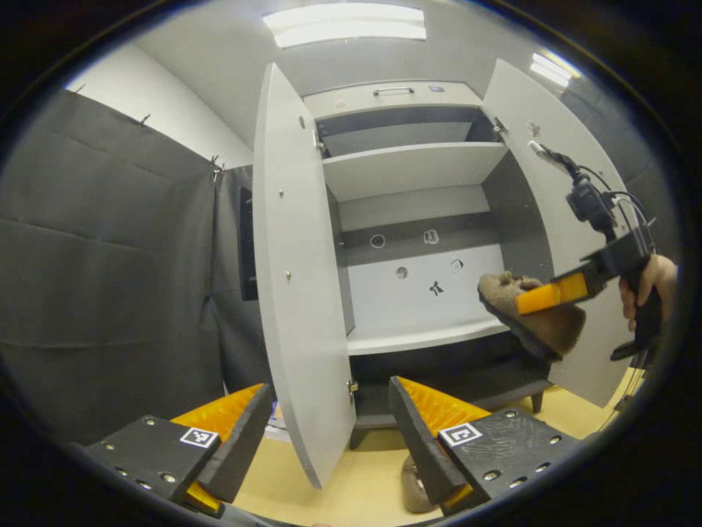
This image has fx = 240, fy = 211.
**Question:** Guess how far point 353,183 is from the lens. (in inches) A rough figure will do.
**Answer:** 25

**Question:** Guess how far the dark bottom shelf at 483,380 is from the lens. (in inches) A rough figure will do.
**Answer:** 20

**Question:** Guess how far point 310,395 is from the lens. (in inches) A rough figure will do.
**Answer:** 9

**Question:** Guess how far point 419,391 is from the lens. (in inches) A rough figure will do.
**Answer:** 5

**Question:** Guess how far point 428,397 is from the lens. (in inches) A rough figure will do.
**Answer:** 4

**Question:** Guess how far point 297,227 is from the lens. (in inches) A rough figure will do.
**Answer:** 11

